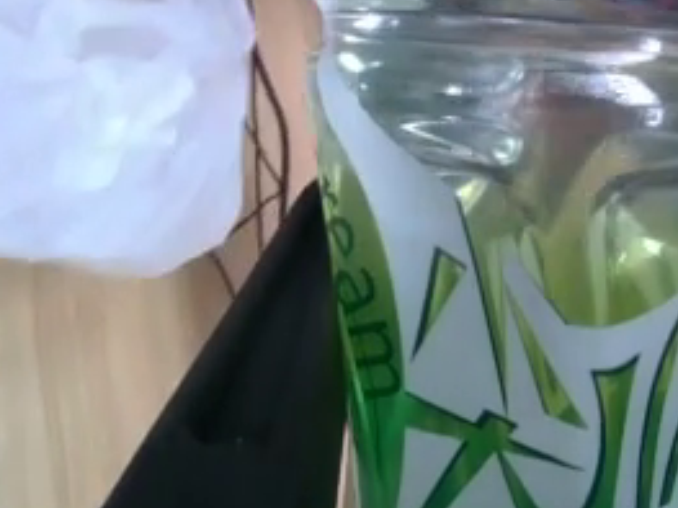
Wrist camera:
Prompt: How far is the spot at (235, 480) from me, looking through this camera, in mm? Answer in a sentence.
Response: The spot at (235, 480) lies at roughly 80 mm from the camera.

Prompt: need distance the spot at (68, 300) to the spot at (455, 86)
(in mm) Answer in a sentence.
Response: The spot at (68, 300) and the spot at (455, 86) are 317 mm apart.

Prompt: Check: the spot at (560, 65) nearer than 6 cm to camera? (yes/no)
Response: no

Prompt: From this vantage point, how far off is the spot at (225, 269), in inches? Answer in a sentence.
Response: In camera coordinates, the spot at (225, 269) has a depth of 21.6 in.

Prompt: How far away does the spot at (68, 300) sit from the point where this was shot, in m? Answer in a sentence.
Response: Seen from the camera, the spot at (68, 300) lies at a depth of 0.374 m.

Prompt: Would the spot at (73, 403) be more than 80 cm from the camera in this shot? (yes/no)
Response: no

